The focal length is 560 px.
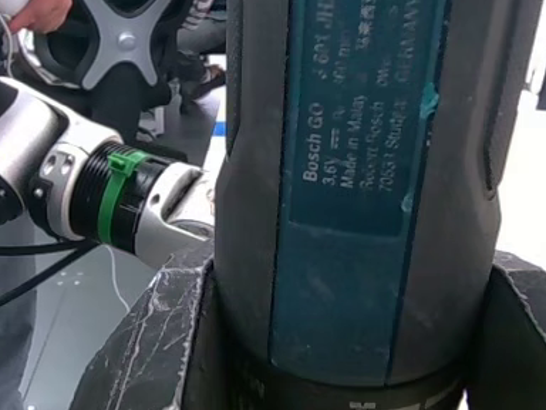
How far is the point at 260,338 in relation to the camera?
0.073 m

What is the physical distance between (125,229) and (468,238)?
244 mm

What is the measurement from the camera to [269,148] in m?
0.063

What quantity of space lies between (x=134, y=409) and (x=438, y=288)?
0.037m

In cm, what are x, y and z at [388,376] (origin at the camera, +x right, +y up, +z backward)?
(1.5, -2.2, -7.1)

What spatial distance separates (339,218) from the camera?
63mm

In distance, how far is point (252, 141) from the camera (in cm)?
6.4

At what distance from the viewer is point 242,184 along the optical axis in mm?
67

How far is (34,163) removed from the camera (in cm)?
30.0

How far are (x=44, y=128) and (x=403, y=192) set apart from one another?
11.00 inches

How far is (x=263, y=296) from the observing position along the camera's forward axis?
0.230 ft

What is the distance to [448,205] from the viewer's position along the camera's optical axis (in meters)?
0.062

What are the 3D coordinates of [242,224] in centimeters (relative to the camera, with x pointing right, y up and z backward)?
(-0.3, -0.2, -6.8)

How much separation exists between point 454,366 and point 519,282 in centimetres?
1.5

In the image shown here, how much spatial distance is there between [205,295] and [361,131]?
30 millimetres

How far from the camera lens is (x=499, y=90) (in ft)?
0.194

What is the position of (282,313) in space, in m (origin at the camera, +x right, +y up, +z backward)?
(0.001, -0.014, -0.070)
